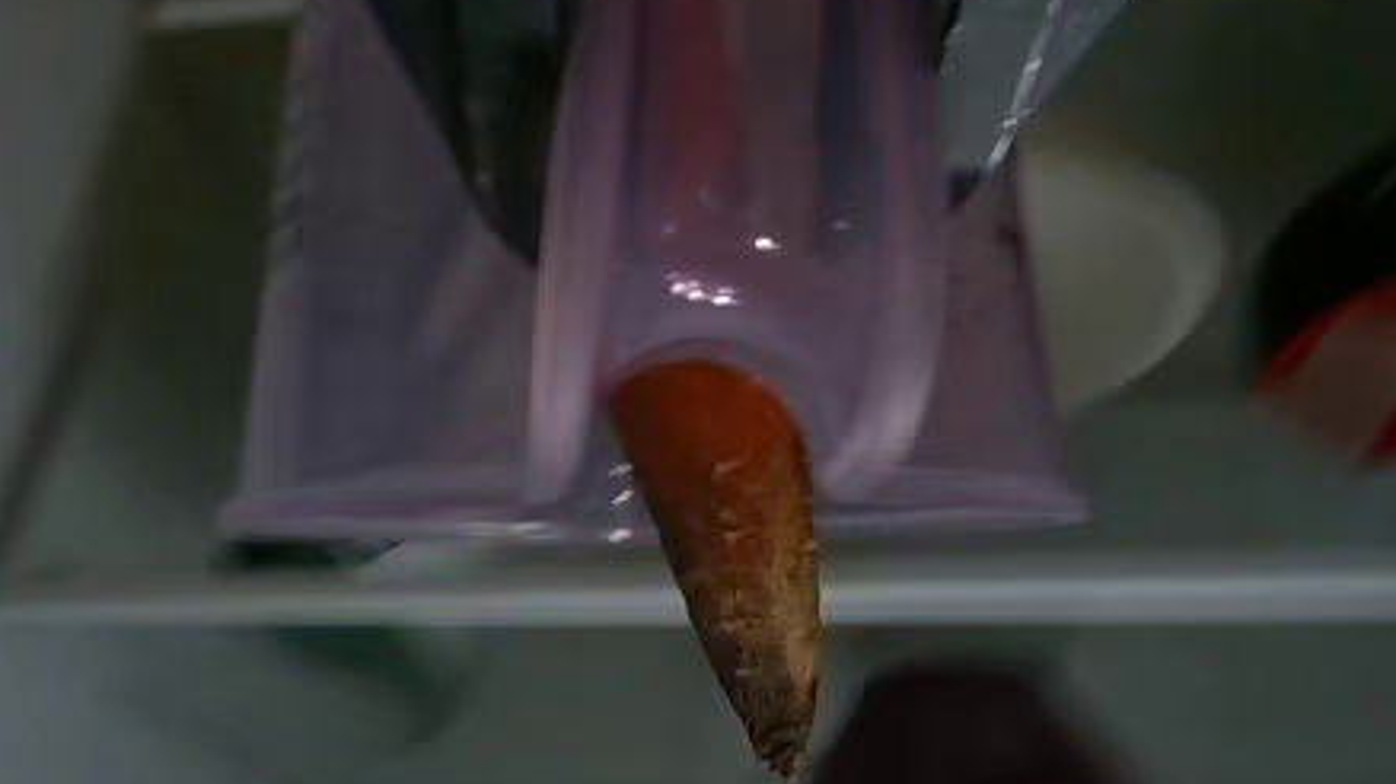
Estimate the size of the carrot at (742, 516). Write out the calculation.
Real size ≈ 2.2 cm
Edges: (681, 362), (815, 700)
Size in pixels = √((815 - 681)² + (700 - 362)²) = 364 px
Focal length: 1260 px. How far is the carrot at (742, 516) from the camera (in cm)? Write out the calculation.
Distance = focal length × real size / size in pixels = 1260 × 2.2 / 364 = 7.6 cm
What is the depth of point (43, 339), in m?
0.318
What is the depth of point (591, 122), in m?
0.071
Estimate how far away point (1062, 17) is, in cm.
7.1
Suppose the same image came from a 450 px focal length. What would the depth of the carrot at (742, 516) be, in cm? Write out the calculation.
Distance = focal length × real size / size in pixels = 450 × 2.2 / 364 = 2.7 cm
